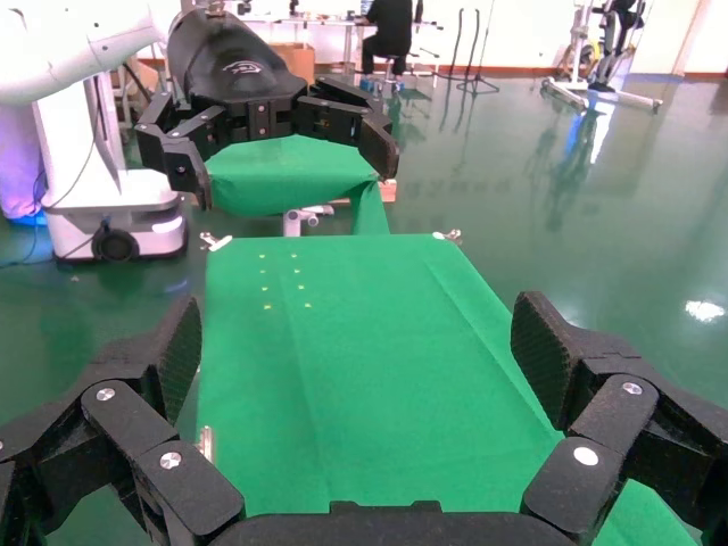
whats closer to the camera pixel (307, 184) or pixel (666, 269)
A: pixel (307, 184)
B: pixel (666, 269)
A
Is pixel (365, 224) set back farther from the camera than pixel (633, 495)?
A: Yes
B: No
A
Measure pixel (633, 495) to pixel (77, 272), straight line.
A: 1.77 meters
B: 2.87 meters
A
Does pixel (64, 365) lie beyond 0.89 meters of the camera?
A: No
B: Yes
B
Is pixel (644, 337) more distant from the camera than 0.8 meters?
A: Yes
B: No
A
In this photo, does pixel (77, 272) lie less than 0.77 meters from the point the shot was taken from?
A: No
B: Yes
A
